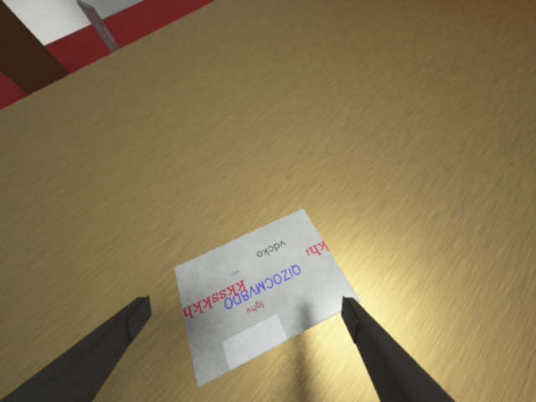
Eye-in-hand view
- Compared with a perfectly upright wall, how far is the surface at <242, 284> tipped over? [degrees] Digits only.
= 90
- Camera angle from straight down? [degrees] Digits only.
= 30
